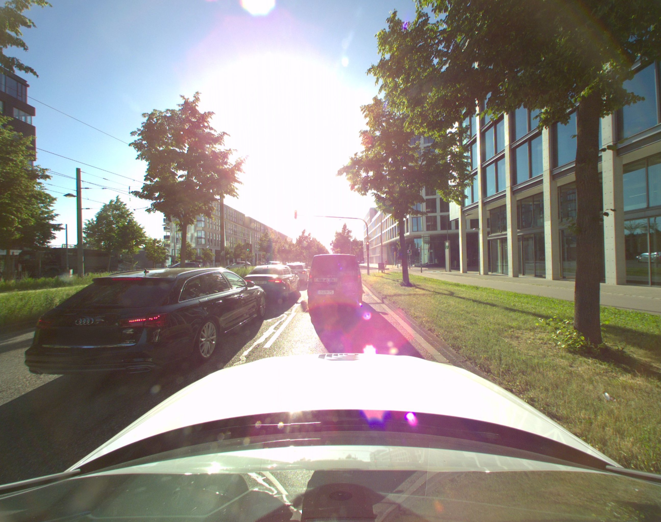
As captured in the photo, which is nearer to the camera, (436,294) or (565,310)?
(565,310)

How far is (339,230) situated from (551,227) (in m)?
55.6

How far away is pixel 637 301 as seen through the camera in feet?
27.1

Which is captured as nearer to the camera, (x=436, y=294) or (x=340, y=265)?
(x=340, y=265)

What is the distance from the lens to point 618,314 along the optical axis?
6.39 m

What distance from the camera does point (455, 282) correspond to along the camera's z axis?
16361 mm

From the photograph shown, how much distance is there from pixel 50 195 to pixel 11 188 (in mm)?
1594

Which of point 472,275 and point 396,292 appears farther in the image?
point 472,275

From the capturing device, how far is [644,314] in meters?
6.61

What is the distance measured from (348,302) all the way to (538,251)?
20.6m

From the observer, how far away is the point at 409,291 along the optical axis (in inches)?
414

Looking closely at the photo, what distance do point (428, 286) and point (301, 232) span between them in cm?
5909

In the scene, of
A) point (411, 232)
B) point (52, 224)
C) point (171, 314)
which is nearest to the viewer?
point (171, 314)

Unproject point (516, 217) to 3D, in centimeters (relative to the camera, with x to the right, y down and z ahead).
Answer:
(1489, -338, 2035)

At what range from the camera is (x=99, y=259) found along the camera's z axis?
34688 millimetres

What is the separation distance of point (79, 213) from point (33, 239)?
41.3 ft

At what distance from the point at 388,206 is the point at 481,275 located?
14.9m

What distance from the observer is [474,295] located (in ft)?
31.5

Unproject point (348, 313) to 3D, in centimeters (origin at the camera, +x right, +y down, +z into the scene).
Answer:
(40, 163, 751)

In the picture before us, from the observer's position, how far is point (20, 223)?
1480 cm

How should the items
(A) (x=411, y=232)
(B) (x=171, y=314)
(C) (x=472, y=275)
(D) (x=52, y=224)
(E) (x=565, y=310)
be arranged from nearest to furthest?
(B) (x=171, y=314) < (E) (x=565, y=310) < (C) (x=472, y=275) < (D) (x=52, y=224) < (A) (x=411, y=232)

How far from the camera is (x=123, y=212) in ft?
113

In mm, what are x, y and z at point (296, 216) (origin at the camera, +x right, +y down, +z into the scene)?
(-3648, -4025, 23598)
